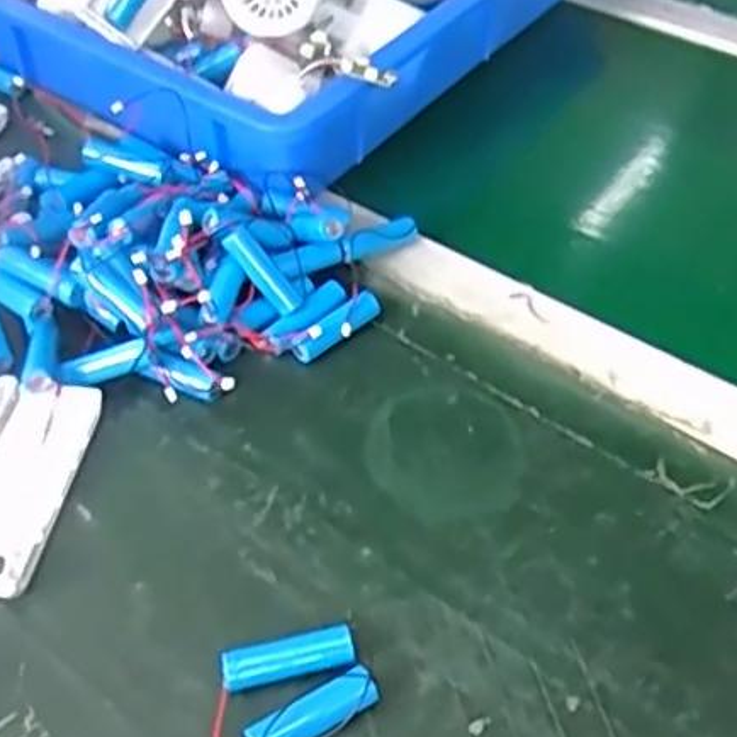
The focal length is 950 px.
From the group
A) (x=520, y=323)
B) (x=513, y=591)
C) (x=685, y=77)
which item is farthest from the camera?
(x=685, y=77)

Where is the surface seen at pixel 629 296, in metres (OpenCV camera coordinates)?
(0.228, -0.064, 0.839)

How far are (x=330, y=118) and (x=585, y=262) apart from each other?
0.40 metres

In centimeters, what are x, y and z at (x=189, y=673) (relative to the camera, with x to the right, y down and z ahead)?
(-6.8, 11.6, 36.5)

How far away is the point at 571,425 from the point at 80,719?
0.24 meters

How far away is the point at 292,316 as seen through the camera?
47.1cm

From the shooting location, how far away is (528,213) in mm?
803

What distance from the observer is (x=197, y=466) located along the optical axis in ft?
1.40

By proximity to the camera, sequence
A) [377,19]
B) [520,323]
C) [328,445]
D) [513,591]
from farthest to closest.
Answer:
[377,19]
[520,323]
[328,445]
[513,591]

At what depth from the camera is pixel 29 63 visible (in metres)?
0.58

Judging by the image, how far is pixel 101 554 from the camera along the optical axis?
39.7 cm

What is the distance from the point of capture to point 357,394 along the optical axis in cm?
45.7

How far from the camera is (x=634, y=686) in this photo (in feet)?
1.20

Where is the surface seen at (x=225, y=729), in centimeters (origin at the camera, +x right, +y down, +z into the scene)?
(-5.3, 13.2, 35.1)

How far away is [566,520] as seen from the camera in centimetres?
41.5

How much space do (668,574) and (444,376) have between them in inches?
5.37

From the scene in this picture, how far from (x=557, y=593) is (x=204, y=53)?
0.37 m

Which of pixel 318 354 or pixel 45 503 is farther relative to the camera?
pixel 318 354

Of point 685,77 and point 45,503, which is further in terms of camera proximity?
point 685,77

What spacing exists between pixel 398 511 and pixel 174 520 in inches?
3.80

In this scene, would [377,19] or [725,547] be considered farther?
[377,19]

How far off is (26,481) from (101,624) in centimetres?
7.3

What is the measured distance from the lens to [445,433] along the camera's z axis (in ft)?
1.45
